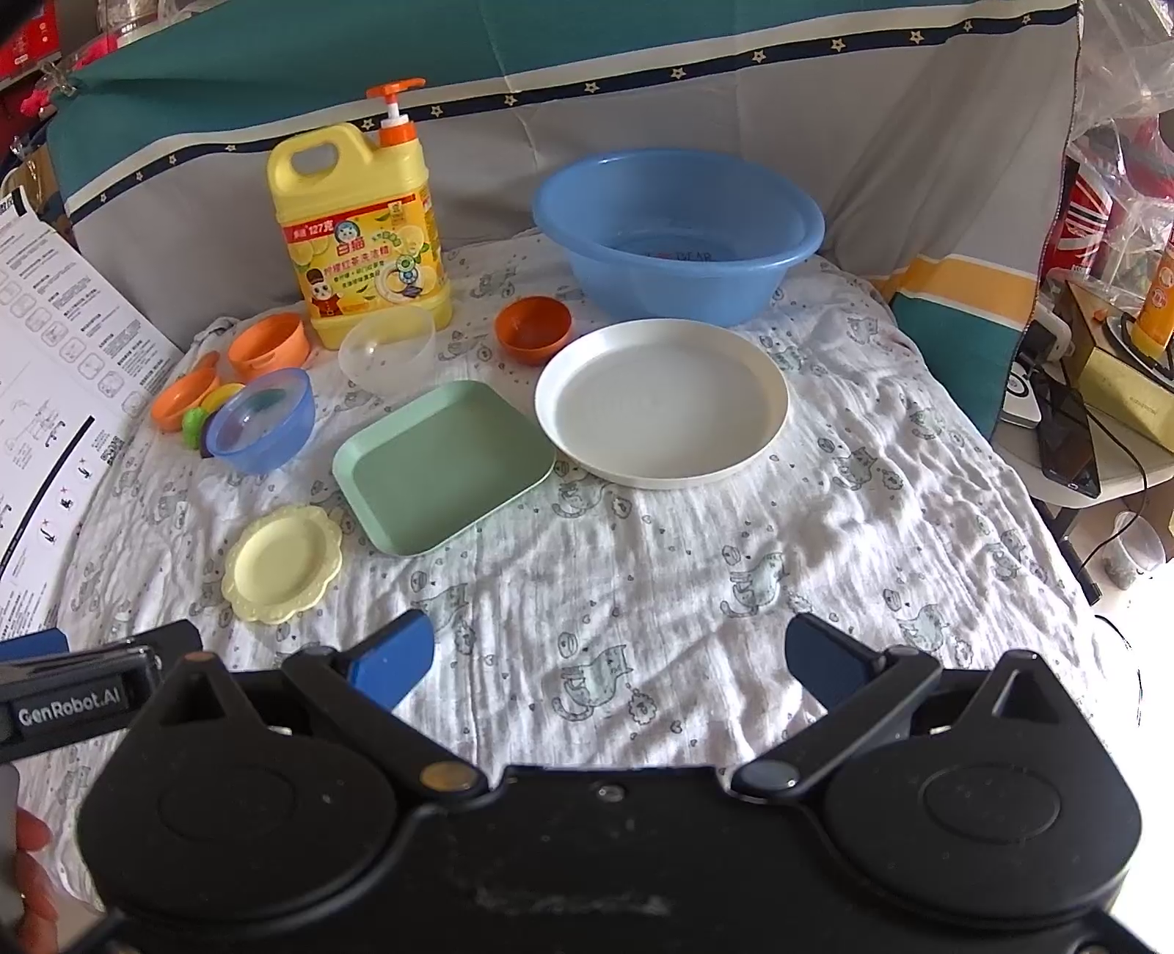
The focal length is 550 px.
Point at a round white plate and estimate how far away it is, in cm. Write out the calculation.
Position in the image: (662, 402)
Edges: (534, 404), (794, 404)
Span in pixels = 794 - 534 = 260 px
True span: about 19.2 cm
Distance from the camera = focal length * true span / span in pixels = 550 * 19.2 / 260 = 40.6 cm
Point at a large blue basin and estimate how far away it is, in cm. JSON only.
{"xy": [677, 232], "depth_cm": 58.8}
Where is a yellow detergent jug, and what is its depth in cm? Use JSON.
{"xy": [360, 235], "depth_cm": 42.0}
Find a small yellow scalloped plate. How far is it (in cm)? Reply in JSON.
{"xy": [283, 563], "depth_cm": 32.7}
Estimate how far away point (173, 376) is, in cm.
50.4
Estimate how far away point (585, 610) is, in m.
0.302
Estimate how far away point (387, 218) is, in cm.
41.3
